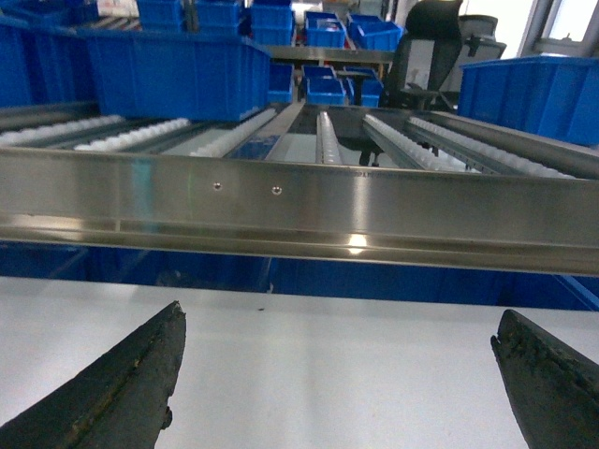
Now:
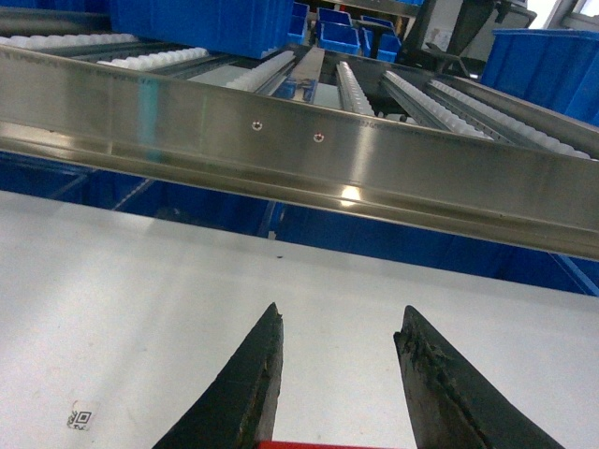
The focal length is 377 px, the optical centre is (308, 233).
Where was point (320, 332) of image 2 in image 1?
[302, 382]
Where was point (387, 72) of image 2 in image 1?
[366, 116]
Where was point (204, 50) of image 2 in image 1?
[186, 121]
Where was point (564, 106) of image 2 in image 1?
[536, 125]
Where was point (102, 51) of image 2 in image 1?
[90, 134]
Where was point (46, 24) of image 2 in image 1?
[36, 118]
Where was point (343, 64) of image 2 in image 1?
[322, 114]
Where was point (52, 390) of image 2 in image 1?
out of view
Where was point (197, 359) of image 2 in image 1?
[175, 425]
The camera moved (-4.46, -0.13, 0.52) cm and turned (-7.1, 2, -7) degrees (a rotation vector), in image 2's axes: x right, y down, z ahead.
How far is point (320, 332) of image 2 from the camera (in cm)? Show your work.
Match in image 1: (302, 382)
Lens distortion: small
Corrected for the turn = (302, 382) rotated by (7.1, -2, 7) degrees = (275, 328)
Shift in x = 275 - 320 = -45 px
Pixels from centre = 275 - 308 = -33 px
Depth = (focal length * move right - pixels from centre * move ahead) / shift = (377 * (-4.46) - (-33) * 0.52) / (-45) = (-1681.42 - (-17.16)) / (-45) = -1664.26 / (-45) = 37.0 cm
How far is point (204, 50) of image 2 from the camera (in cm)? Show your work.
Match in image 1: (186, 121)
Lens distortion: small
Corrected for the turn = (186, 121) rotated by (7.1, -2, 7) degrees = (183, 50)
Shift in x = 183 - 204 = -21 px
Pixels from centre = 183 - 308 = -125 px
Depth = (focal length * move right - pixels from centre * move ahead) / shift = (377 * (-4.46) - (-125) * 0.52) / (-21) = (-1681.42 - (-65)) / (-21) = -1616.42 / (-21) = 77.0 cm
